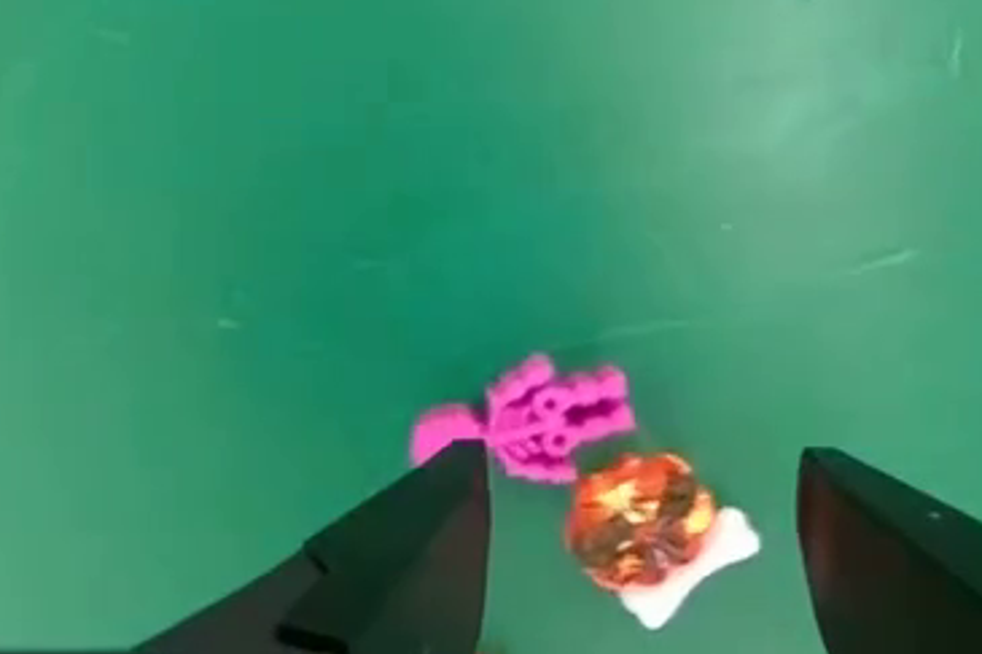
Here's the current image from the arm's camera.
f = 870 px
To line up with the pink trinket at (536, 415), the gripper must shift left.
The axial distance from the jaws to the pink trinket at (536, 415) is 0.019 m.
